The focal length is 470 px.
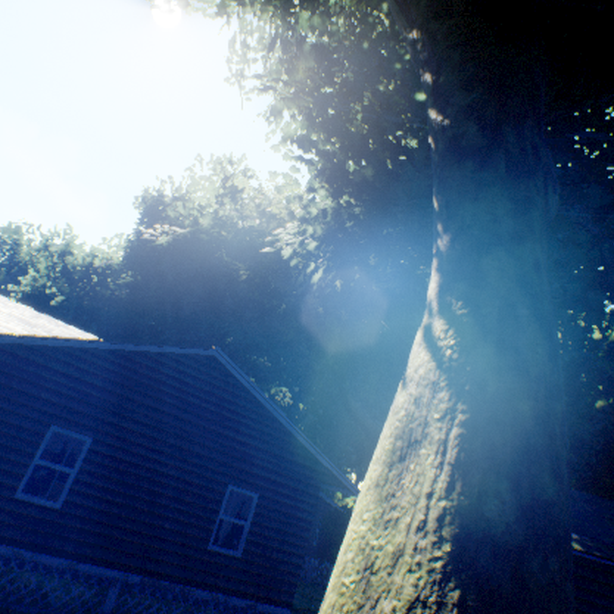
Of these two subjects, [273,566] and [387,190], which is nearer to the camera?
[273,566]

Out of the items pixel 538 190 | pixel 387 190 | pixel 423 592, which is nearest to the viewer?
pixel 423 592

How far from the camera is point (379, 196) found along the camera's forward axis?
16.8 m

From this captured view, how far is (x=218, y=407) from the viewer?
1417 cm

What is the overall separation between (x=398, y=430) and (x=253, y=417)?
8482mm

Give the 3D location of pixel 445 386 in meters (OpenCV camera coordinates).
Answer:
(1.85, 1.01, 6.48)

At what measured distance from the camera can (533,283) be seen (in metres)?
7.01

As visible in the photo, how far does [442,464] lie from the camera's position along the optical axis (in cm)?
595

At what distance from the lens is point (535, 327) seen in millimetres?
6613

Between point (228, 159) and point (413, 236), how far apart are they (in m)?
15.6

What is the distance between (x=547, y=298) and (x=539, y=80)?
188 inches

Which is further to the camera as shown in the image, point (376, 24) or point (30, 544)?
point (376, 24)

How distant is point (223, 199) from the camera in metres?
29.3

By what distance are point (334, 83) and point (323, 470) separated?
1422cm

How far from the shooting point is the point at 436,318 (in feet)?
23.8

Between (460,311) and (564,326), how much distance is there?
37.2 feet

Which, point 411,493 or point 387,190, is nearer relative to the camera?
point 411,493

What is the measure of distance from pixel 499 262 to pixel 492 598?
4.16 meters

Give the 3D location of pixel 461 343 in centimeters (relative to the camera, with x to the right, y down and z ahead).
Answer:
(212, 46, 658)

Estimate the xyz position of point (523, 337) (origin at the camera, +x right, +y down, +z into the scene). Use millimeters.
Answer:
(2915, 369, 6457)

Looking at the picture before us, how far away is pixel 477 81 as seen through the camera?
8.23m

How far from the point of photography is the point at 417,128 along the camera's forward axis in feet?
62.5

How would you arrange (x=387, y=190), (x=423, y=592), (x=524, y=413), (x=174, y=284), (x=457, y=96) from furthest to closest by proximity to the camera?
1. (x=174, y=284)
2. (x=387, y=190)
3. (x=457, y=96)
4. (x=524, y=413)
5. (x=423, y=592)
